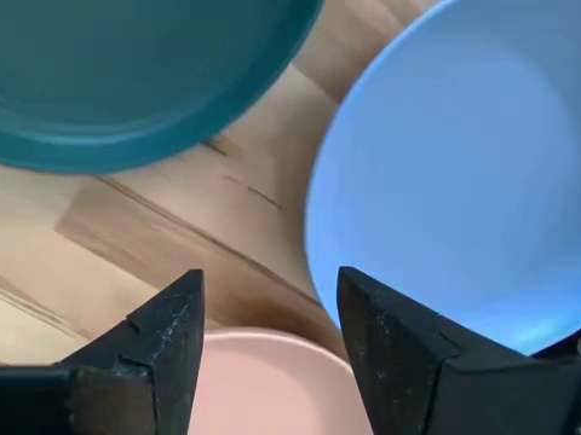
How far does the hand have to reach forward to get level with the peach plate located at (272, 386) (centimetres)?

10 cm

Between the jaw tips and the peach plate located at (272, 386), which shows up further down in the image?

the peach plate located at (272, 386)

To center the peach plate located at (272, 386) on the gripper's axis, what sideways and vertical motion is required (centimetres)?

1 cm to the right, 13 cm down

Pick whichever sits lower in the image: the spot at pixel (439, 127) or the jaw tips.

the jaw tips

